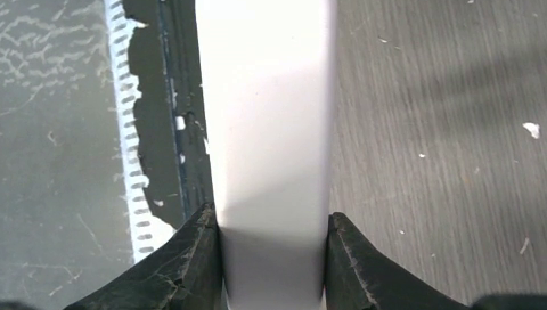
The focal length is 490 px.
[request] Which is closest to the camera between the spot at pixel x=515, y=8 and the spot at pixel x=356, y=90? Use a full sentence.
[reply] Checking the spot at pixel x=515, y=8 against the spot at pixel x=356, y=90, the one with less depth is the spot at pixel x=515, y=8.
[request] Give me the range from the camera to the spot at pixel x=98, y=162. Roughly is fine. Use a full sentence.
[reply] From the look of it, the spot at pixel x=98, y=162 is 0.46 metres from the camera.
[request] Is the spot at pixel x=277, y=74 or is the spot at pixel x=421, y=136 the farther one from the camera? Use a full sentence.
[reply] When the spot at pixel x=277, y=74 and the spot at pixel x=421, y=136 are compared by camera distance, the farther is the spot at pixel x=421, y=136.
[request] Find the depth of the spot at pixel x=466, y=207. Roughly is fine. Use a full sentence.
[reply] From the viewpoint of this photo, the spot at pixel x=466, y=207 is 0.29 metres away.
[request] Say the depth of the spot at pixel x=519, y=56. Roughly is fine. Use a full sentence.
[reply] The camera is separated from the spot at pixel x=519, y=56 by 0.27 metres.
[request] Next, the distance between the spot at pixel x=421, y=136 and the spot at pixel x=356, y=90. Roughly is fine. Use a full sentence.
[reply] A straight line from the spot at pixel x=421, y=136 to the spot at pixel x=356, y=90 would be 0.05 metres long.
